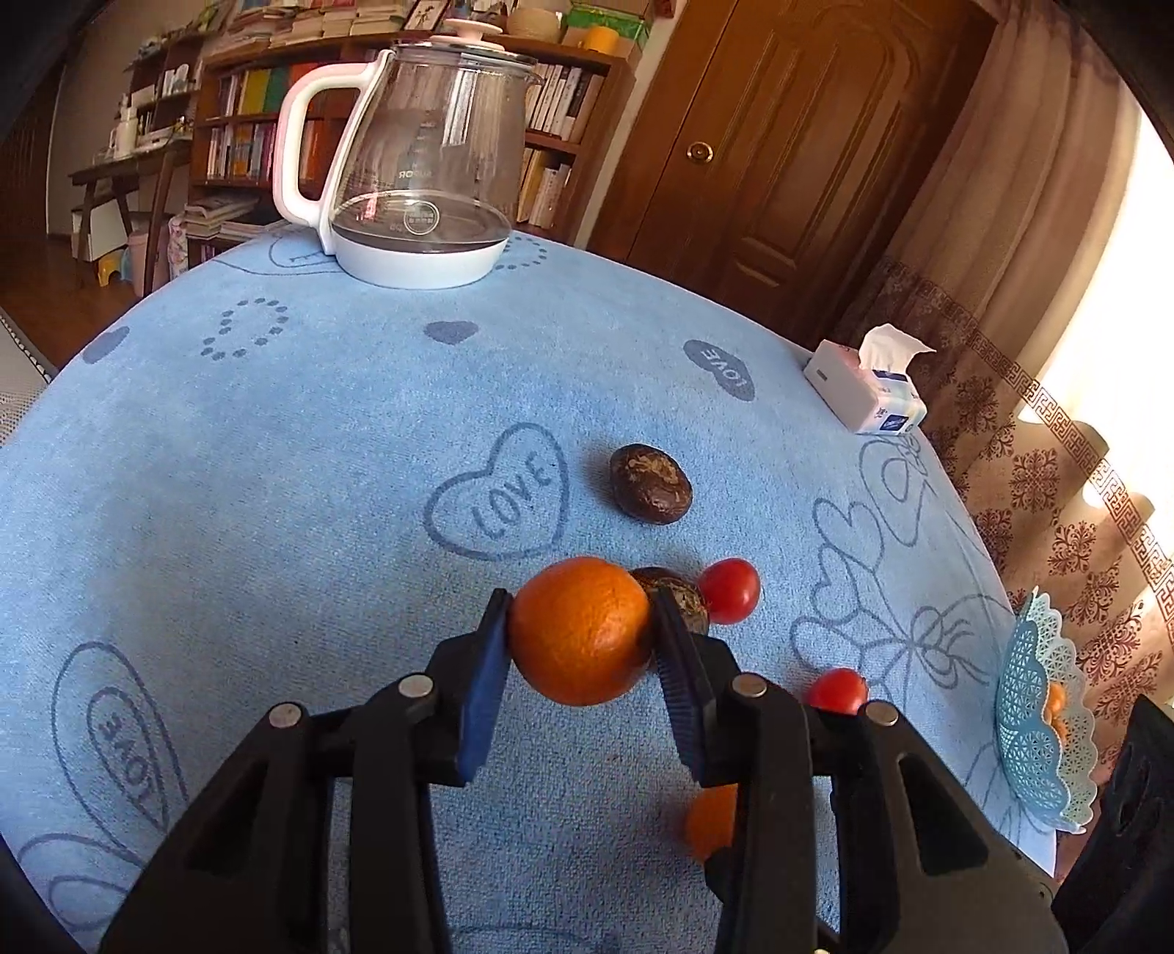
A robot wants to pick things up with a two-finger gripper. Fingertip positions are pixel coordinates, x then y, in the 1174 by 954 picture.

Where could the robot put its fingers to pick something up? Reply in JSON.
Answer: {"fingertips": [[586, 454], [701, 530]]}

